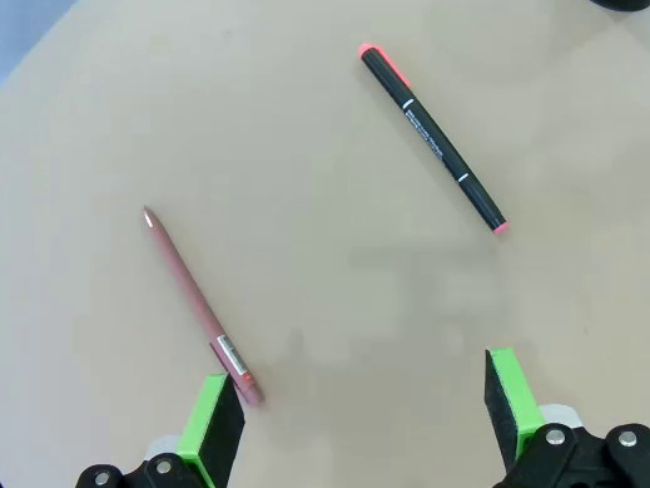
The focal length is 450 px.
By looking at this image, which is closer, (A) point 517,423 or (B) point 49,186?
(A) point 517,423

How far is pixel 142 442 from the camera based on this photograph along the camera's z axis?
0.902 feet

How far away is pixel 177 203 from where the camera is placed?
0.931ft

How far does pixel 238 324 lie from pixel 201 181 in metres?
0.093

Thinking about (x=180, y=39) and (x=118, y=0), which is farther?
(x=118, y=0)

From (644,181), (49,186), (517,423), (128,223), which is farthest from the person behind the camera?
(49,186)

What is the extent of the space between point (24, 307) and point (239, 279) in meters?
0.200

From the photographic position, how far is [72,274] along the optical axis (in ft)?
0.984

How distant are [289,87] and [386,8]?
82 millimetres

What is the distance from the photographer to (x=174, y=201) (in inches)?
11.20

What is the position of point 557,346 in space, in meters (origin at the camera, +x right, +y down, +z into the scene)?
(0.128, 0.057, 0.224)

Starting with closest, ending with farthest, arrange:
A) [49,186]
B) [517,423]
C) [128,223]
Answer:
[517,423] → [128,223] → [49,186]

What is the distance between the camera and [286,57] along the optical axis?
10.89 inches

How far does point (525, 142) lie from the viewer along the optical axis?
23.8 cm

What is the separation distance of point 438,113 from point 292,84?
93 mm

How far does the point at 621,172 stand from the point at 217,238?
9.74 inches

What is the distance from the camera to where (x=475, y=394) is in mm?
232

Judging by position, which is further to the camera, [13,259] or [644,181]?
[13,259]

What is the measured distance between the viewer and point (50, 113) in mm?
322

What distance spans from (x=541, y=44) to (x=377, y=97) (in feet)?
0.362

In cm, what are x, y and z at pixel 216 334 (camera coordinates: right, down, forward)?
(-6.6, 5.4, 26.5)

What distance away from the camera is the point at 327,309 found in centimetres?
25.5

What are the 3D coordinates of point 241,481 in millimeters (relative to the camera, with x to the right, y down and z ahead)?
(-54, 148, 257)
